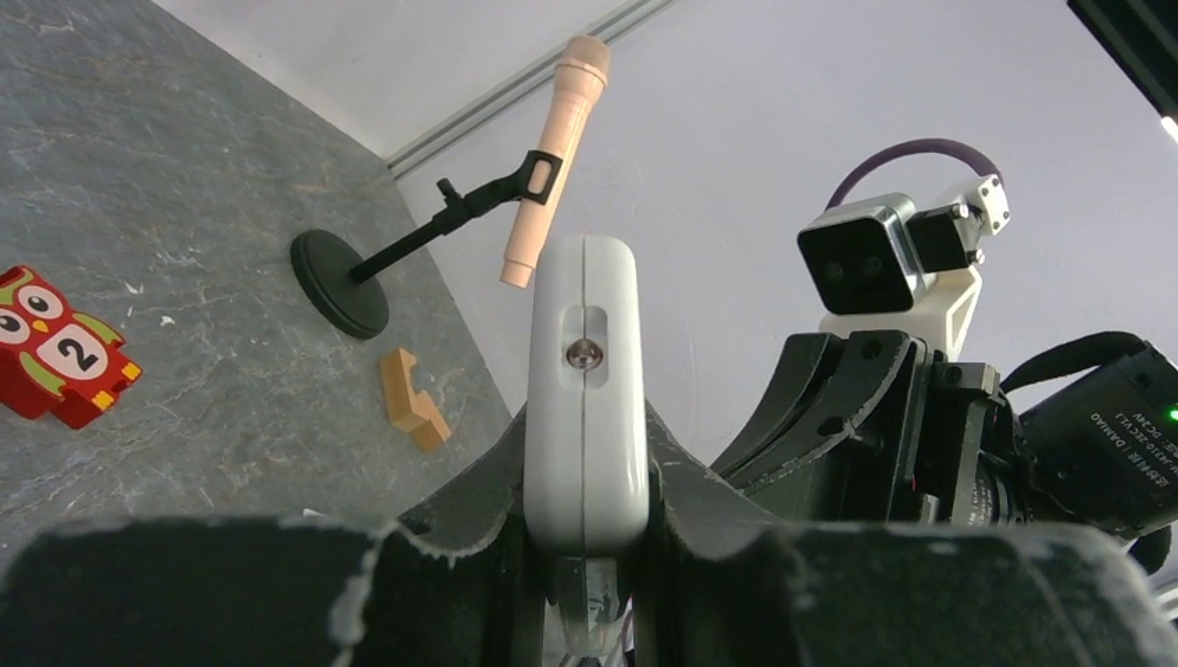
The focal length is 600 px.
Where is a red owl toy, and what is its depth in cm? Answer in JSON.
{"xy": [67, 371], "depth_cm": 26.8}
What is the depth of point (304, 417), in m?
0.431
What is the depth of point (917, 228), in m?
0.219
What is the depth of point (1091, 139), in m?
0.768
